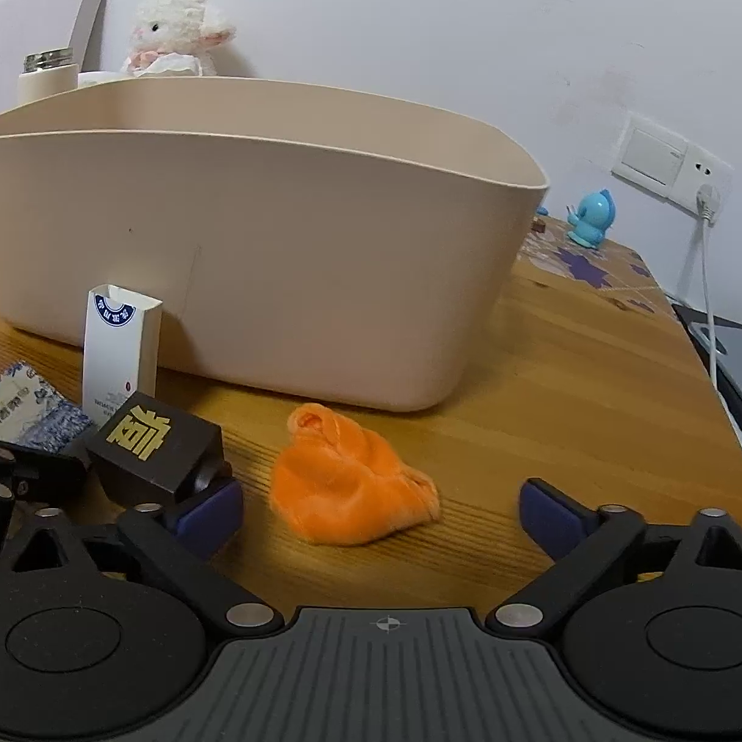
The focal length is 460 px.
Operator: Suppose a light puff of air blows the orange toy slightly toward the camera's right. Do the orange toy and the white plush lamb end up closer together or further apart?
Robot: further apart
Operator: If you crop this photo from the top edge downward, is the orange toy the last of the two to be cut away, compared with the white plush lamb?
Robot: yes
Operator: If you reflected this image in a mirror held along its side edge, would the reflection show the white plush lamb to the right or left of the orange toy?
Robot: right
